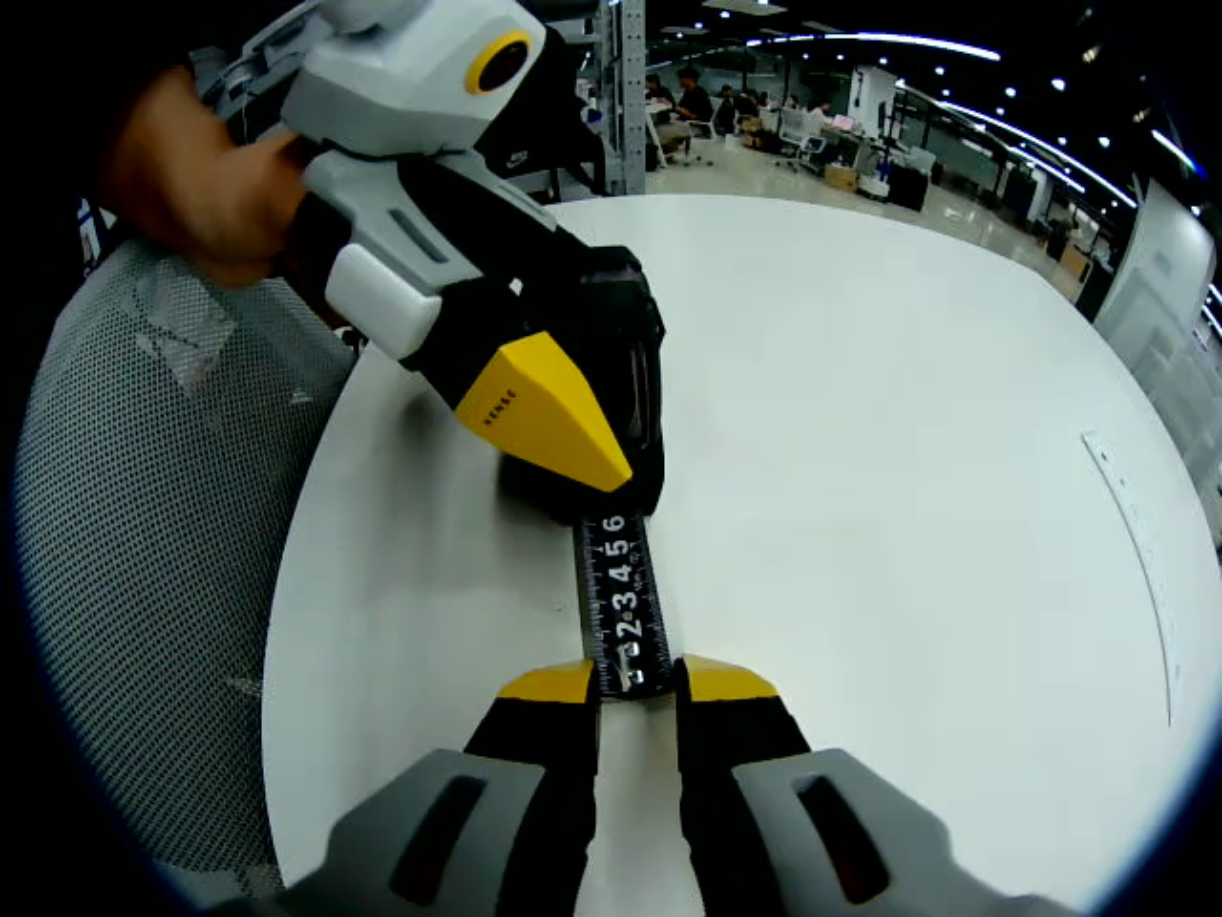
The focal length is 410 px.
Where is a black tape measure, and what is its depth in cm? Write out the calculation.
Location: (621, 612)
Edge pixels: (583, 615), (658, 600)
Span in pixels = √((658 − 583)² + (615 − 600)²) = 76 px
Actual span ≈ 2.4 cm
Depth = focal length × actual span / span in pixels = 410 × 2.4 / 76 = 12.9 cm
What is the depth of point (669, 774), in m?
0.104
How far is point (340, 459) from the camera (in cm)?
18.6
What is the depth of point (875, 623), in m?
0.128
